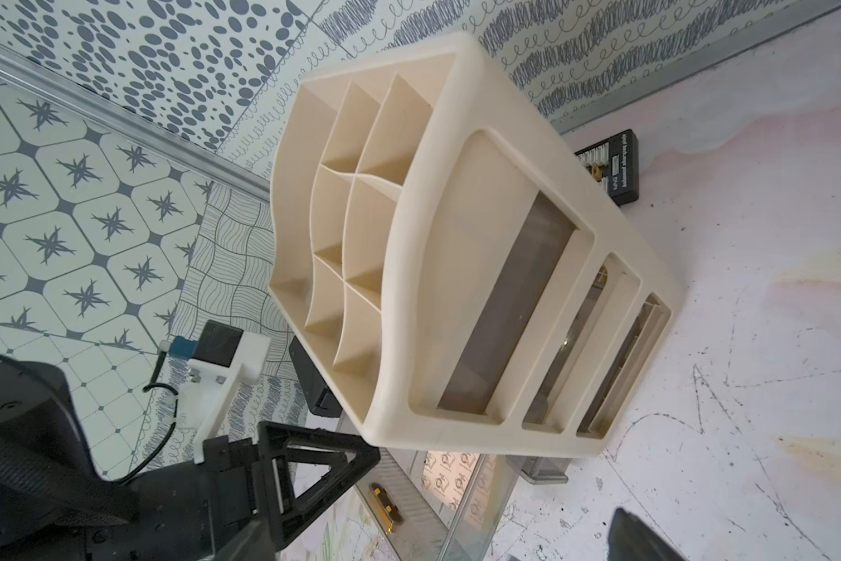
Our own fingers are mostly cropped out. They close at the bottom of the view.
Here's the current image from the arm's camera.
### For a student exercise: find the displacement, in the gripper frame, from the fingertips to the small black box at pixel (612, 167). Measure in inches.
right: 6.8 in, then up: 2.1 in, then forward: 13.6 in

